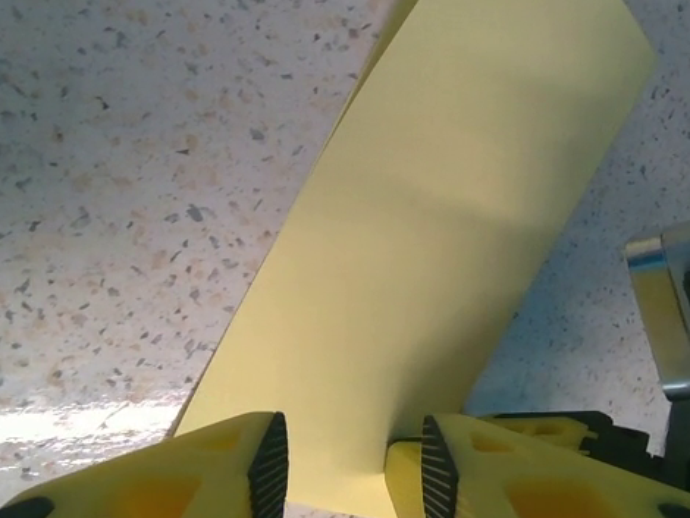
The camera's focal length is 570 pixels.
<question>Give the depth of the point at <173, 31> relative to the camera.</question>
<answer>around 5.3 in</answer>
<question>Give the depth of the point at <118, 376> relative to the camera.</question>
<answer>around 5.8 in</answer>
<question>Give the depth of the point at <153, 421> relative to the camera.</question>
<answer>around 6.1 in</answer>
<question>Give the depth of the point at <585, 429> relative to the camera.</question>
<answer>around 7.0 in</answer>
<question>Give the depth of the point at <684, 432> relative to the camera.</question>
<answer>around 6.8 in</answer>
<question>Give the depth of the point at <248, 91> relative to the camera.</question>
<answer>around 5.8 in</answer>
